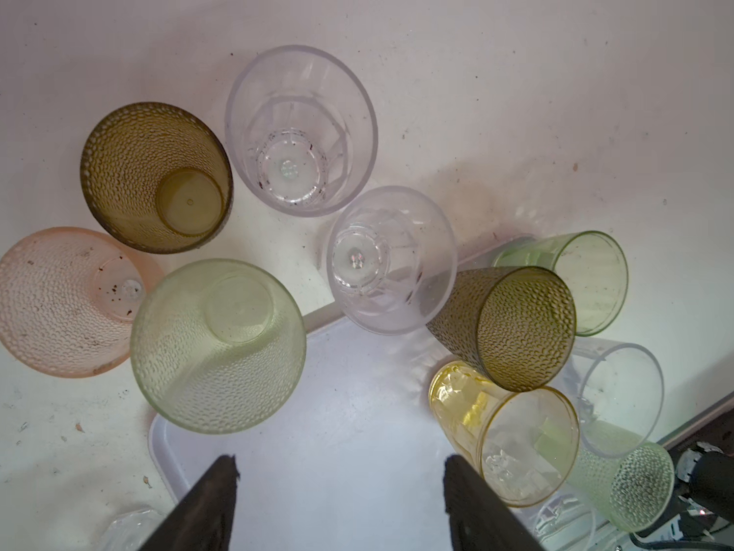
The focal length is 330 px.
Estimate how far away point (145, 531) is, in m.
0.247
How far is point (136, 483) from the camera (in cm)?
25.9
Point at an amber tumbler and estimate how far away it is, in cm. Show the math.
Position in the image: (499, 296)
Edge pixels: (479, 371), (541, 267)
Size in pixels = √((541 - 479)² + (371 - 267)²) = 121 px
Actual size ≈ 7.2 cm
Distance from the camera = focal length · actual size / size in pixels = 330 · 7.2 / 121 = 19.6 cm
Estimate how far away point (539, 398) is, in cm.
22.9
